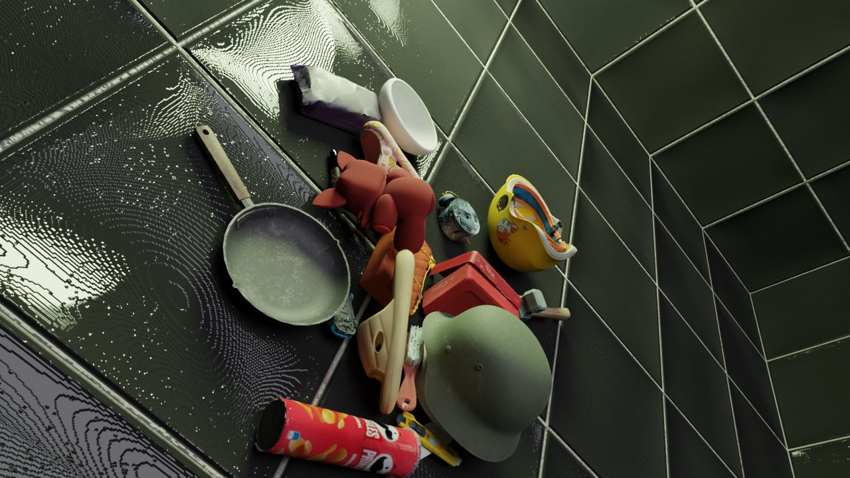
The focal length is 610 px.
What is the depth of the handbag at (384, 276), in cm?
110.5
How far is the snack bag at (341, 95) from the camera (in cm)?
118.3
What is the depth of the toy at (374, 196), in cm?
106.8
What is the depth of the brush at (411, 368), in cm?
99.8
